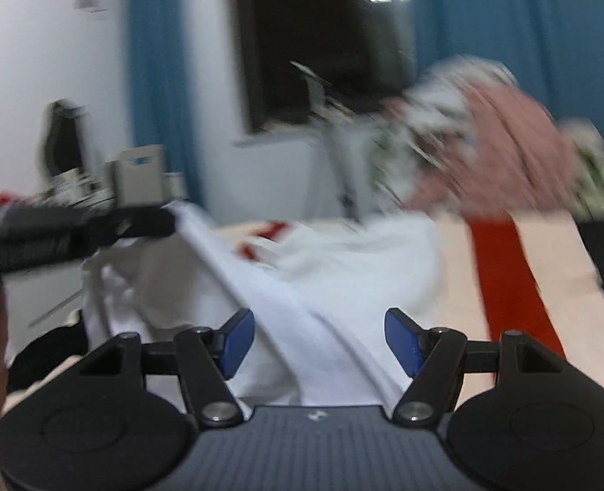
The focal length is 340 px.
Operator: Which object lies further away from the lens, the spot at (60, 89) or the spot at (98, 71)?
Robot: Looks like the spot at (98, 71).
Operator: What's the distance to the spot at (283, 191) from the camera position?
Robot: It's roughly 1.82 metres from the lens.
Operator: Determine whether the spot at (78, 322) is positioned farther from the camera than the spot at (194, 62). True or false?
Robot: False.
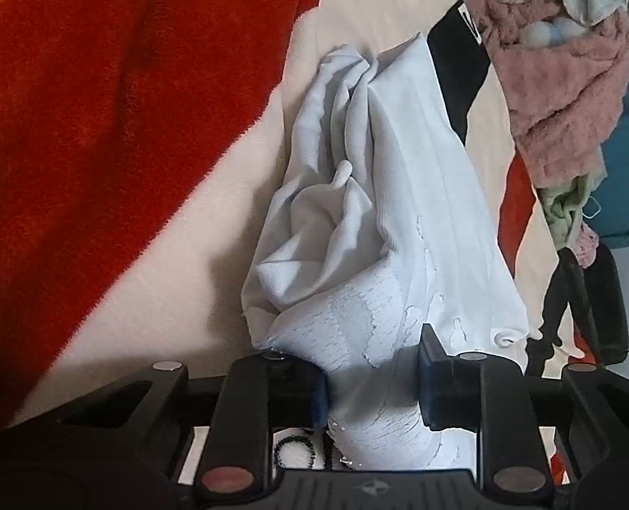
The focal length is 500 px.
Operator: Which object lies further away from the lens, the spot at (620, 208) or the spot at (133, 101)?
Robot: Looks like the spot at (620, 208).
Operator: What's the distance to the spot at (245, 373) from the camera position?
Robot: It's roughly 0.10 metres from the lens.
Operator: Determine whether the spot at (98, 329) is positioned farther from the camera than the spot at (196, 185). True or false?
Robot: False.
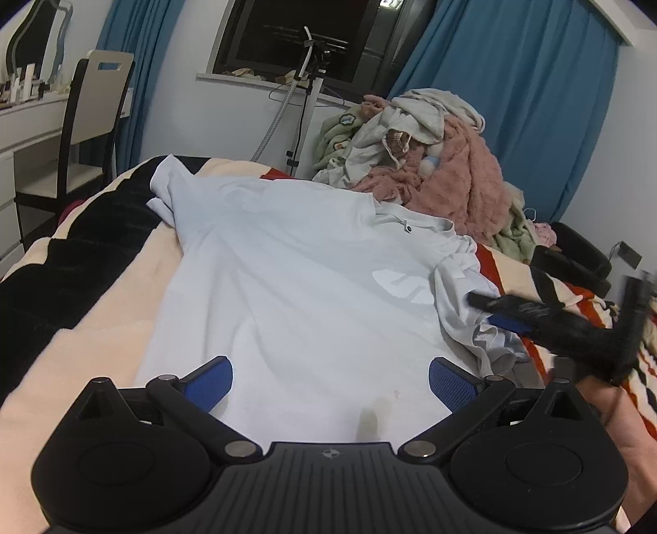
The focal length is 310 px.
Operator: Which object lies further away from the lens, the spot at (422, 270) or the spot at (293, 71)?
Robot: Looks like the spot at (293, 71).
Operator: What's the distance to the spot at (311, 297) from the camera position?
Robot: It's roughly 0.31 metres from the lens.
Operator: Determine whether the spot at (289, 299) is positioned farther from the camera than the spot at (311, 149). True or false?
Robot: False.
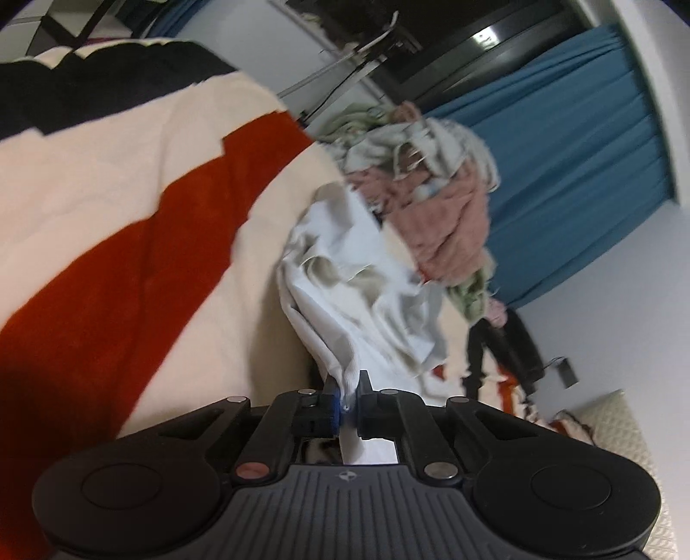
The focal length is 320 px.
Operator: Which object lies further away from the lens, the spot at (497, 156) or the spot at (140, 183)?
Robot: Looks like the spot at (497, 156).
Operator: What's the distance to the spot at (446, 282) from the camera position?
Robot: It's roughly 1.28 metres from the lens.
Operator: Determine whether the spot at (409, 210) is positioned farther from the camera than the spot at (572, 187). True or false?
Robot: False.
